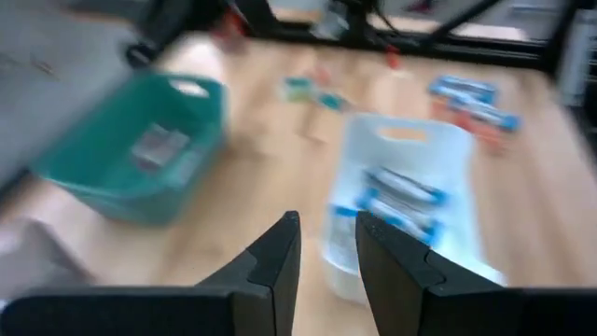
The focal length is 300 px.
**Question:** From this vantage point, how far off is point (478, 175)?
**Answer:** 39.2 centimeters

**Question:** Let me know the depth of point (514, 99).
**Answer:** 49.9 centimeters

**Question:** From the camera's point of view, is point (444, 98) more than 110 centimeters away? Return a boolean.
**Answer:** false

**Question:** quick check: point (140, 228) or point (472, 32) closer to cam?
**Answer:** point (140, 228)

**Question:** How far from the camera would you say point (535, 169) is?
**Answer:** 39.8 centimeters

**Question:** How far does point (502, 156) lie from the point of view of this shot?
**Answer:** 41.4 centimeters

